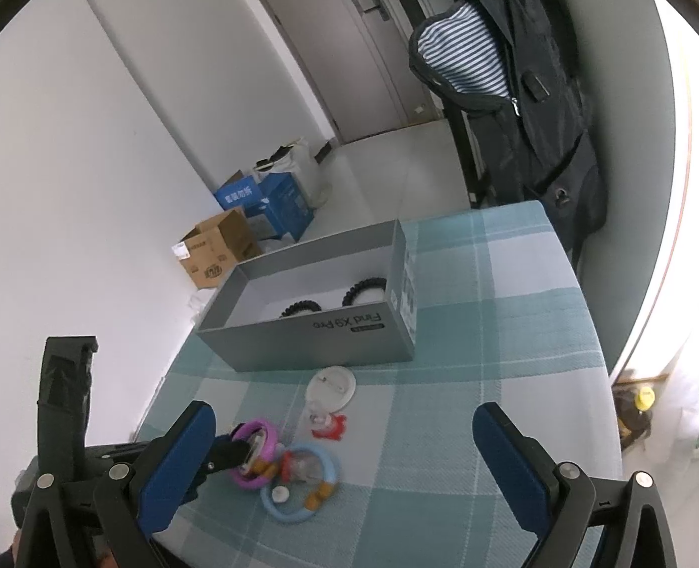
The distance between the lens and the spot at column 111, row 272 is 83.2cm.
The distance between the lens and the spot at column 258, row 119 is 162.9cm.
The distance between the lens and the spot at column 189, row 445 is 7.6cm.
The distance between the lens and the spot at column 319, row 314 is 19.8cm.
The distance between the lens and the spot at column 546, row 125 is 27.4cm.
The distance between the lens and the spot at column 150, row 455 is 6.2cm.
